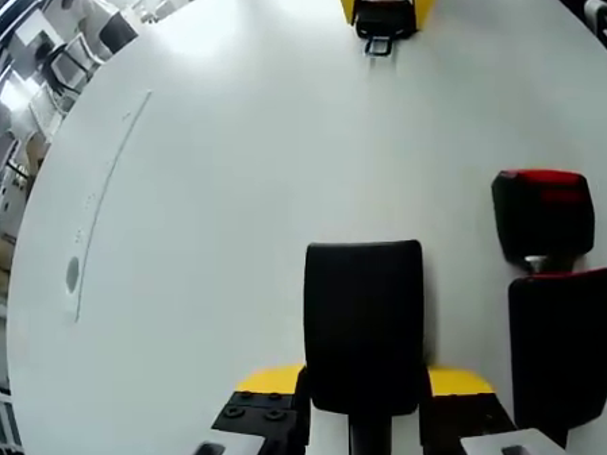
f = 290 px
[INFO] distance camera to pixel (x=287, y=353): 0.138 meters
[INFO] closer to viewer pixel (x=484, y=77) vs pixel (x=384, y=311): Pixel (x=384, y=311)
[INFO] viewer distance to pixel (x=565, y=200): 0.088 meters
